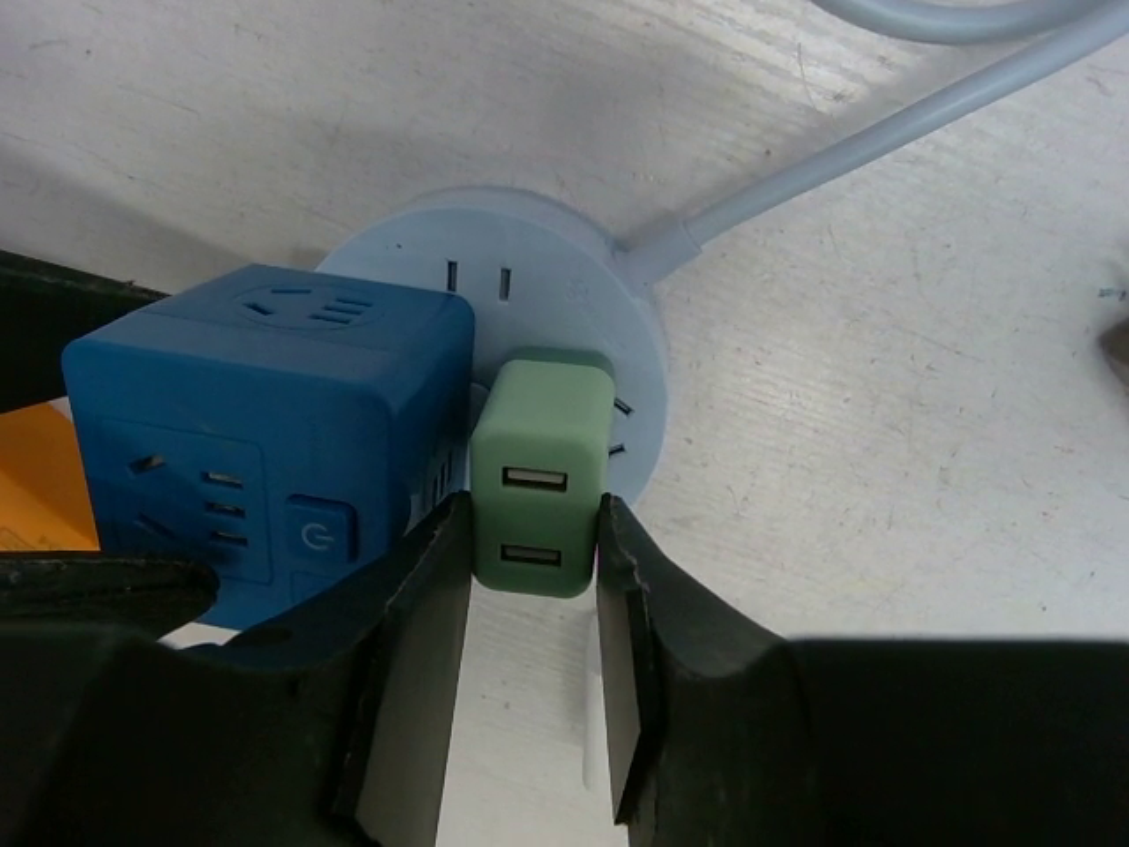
[request] If a robot mixed up left and right and fetched what it thought was the right one of the blue cube socket and the green USB plug in this image, which would it bring, the green USB plug or the blue cube socket?
[reply] The blue cube socket.
[request] Suppose the blue cube socket gets carried past the green USB plug to its far side. Would it go left or right across the image?
[reply] Right.
